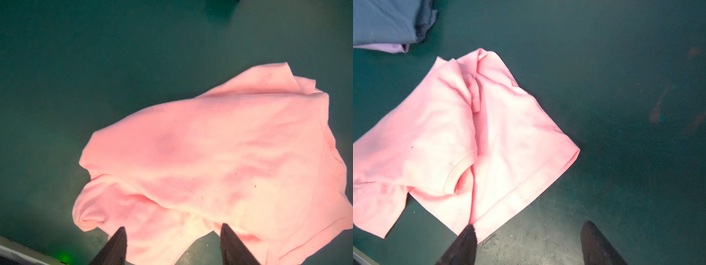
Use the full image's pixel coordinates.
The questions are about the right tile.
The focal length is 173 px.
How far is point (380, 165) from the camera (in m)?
0.325
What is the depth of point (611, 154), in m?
0.245
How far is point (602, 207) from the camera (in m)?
0.232
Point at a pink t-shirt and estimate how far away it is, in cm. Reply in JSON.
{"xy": [451, 141], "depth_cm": 27.5}
